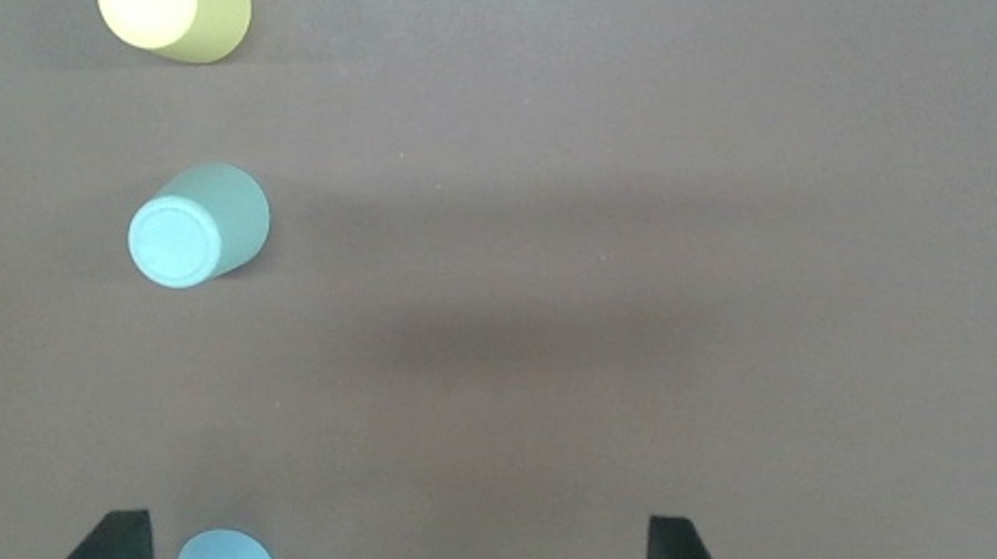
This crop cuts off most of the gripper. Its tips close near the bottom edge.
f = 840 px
wrist cam up-down from the tool axis to the mint cup at (202,228)	2.3 centimeters up
the mint cup at (202,228) left/right of gripper	left
gripper advance to level with the mint cup at (202,228)	33.6 centimeters
